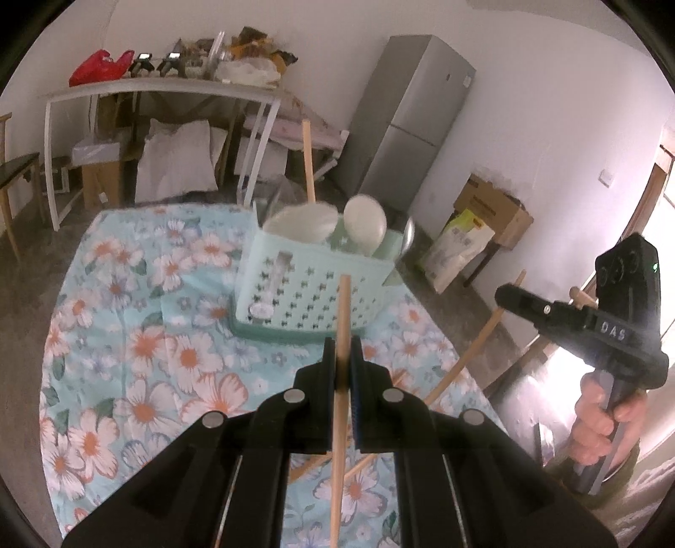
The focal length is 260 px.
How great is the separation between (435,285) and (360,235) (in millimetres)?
1351

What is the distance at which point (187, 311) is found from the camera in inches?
10.03

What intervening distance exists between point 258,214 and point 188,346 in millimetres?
147

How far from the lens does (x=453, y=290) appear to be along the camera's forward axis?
162.5 cm

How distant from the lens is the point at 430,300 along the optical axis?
1.422 m

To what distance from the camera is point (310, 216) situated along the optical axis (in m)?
0.196

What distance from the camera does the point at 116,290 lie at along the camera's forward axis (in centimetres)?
22.9

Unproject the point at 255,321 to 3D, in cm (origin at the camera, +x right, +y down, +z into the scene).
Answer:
(-8.7, 3.9, 26.3)

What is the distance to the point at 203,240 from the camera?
32.9 centimetres

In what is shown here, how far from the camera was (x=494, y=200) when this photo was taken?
1.331 m

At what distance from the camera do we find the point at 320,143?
1811 millimetres

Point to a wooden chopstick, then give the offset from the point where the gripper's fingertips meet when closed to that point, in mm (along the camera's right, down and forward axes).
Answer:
(340, 426), offset (1, 26, -31)

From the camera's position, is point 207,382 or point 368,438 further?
point 207,382

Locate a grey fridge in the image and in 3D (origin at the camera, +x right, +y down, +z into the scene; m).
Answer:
[414,118], at (0.581, -1.264, 1.629)

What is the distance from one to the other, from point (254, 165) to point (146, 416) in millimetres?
1024

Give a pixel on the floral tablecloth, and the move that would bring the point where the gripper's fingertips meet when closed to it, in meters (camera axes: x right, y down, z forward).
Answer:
[139,358], offset (-0.192, 0.038, 0.060)

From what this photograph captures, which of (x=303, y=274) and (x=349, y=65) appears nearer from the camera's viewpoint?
(x=303, y=274)

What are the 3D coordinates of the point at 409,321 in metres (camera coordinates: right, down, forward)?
(0.112, 0.058, 0.394)

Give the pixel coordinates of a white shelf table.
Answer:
[169, 89]

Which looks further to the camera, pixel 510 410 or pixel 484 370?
pixel 484 370
